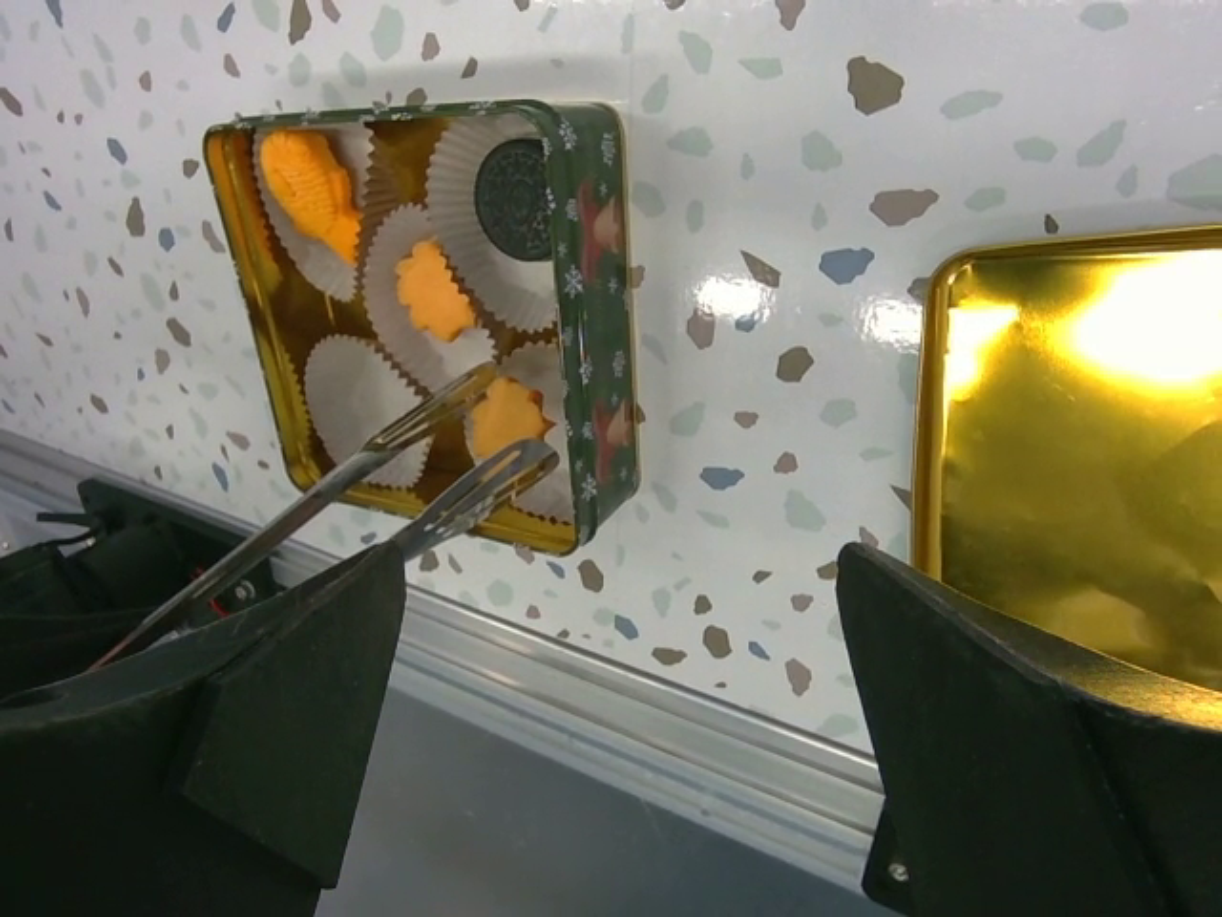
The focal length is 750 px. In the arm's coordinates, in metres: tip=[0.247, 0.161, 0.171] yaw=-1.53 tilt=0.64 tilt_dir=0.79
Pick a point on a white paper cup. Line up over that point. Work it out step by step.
White paper cup: at (358, 392)
Spot straight below the gripper: (821, 359)
Offset right in the image: about -0.214 m
Offset up in the image: about -0.037 m
Image right, in the arm's axes = (cos(yaw), sin(yaw)) = (cos(-1.53), sin(-1.53)) = (0.041, -0.999)
Image up, in the arm's axes = (-sin(yaw), cos(yaw)) = (0.999, 0.041)
Move = offset right * image right + offset up * image up = -0.214 * (0.041, -0.999) + (-0.037) * (0.999, 0.041) = (-0.046, 0.212) m
Goal = tip + move = (0.247, 0.161) + (-0.046, 0.212) = (0.201, 0.373) m
Length of the move = sqrt((-0.046)^2 + 0.212^2) = 0.217 m
Already lined up (within 0.02 m)? 0.217 >= 0.02, so no
